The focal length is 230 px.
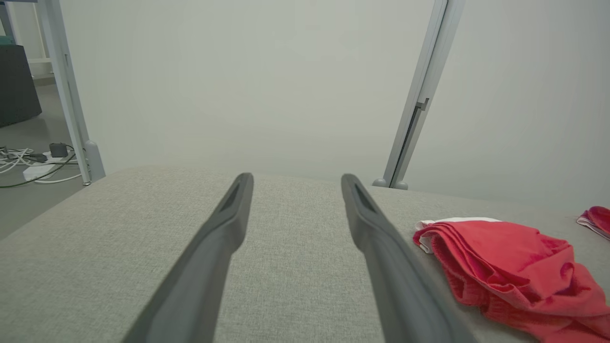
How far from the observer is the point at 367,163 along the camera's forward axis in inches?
29.21

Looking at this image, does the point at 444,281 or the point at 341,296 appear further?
the point at 444,281

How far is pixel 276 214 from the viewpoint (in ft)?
1.084

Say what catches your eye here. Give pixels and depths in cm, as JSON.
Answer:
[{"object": "garment", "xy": [505, 267], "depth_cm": 21.0}]

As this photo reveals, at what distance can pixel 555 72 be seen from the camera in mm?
594

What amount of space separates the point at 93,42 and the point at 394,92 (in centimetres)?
85.9

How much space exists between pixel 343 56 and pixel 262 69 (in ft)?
0.720

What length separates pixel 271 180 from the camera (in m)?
0.439

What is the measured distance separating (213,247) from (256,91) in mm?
653

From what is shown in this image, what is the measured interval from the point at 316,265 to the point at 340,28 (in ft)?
1.861

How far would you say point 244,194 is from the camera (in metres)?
0.091

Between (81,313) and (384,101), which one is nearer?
(81,313)

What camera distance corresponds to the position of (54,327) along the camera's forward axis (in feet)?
0.562

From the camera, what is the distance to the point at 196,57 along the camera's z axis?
641 millimetres

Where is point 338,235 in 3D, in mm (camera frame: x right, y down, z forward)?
(43, 92, 302)

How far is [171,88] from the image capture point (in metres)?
0.681

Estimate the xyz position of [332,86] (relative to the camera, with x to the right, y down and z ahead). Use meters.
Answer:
(0.077, -0.213, 0.651)

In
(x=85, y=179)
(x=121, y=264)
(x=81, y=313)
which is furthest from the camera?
(x=85, y=179)
